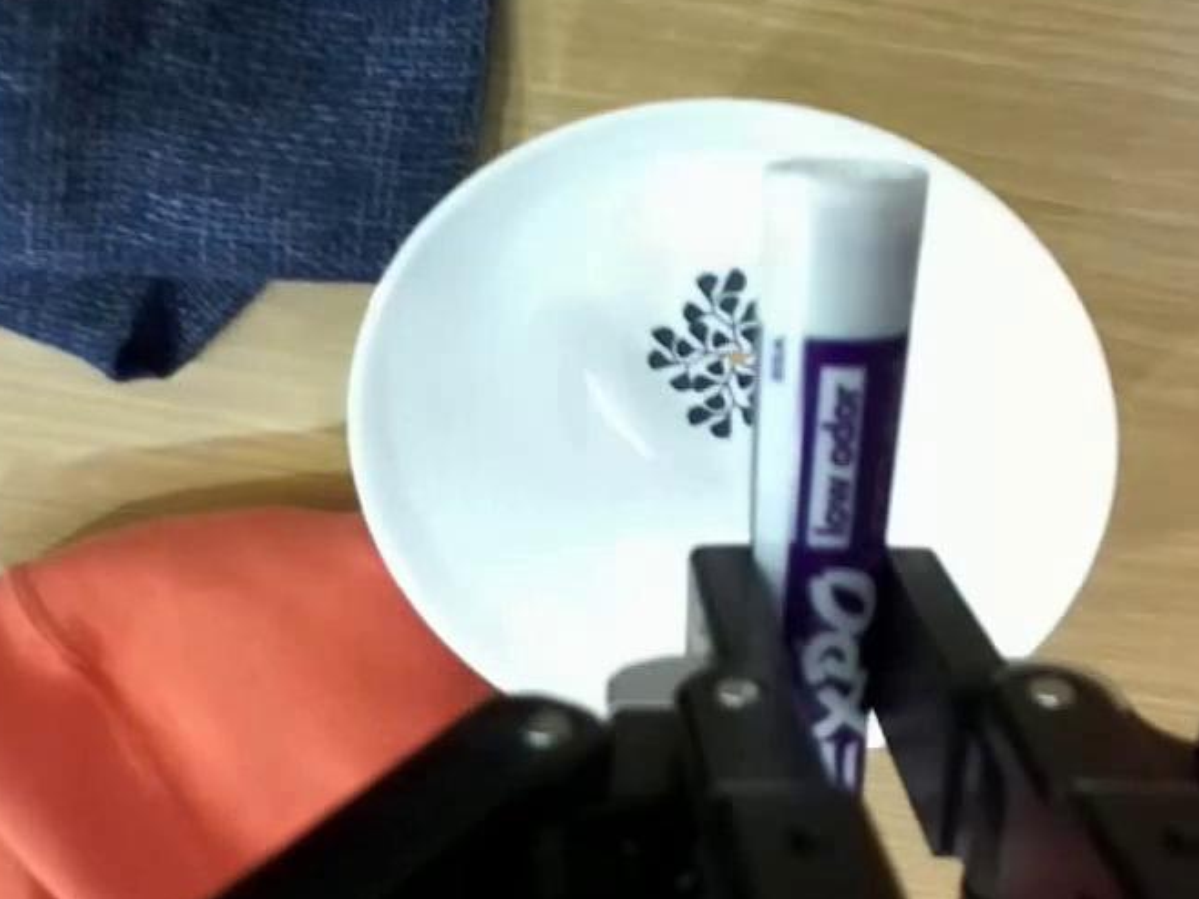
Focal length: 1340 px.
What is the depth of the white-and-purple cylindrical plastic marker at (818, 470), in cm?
15.2
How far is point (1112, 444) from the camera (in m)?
0.243
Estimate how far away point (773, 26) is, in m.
0.281
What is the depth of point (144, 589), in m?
0.347
